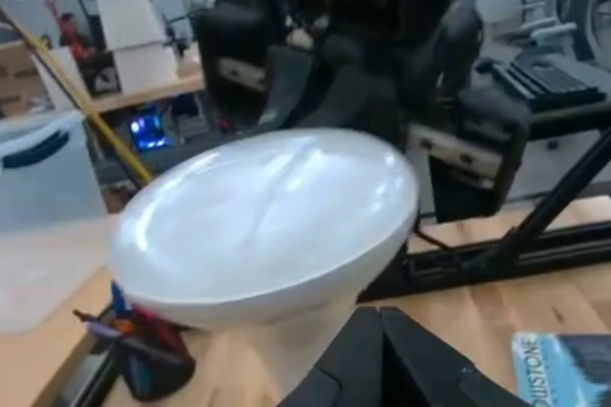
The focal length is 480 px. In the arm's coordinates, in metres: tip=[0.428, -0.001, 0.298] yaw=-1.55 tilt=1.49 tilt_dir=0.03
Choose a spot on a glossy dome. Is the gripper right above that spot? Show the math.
Glossy dome: pixel (243, 218)
Going straight down, the gripper lands: below the picture
Gap right in the picture ≈ -0.038 m
Gap up in the picture ≈ 0.050 m
Picture right, in the arm's axes = (cos(yaw), sin(yaw)) = (cos(-1.55), sin(-1.55)) = (0.021, -1.000)
Picture up, in the arm's axes = (-sin(yaw), cos(yaw)) = (1.000, 0.021)
Move = gap right × picture right + gap up × picture up = -0.038 × (0.021, -1.000) + 0.050 × (1.000, 0.021) = (0.049, 0.039) m
New position = tip + move = (0.428, -0.001) + (0.049, 0.039) = (0.477, 0.038) m
Length of the move = √(0.049² + 0.039²) = 0.063 m
Lined up (within 0.02 m)? 0.063 ≥ 0.02, so no
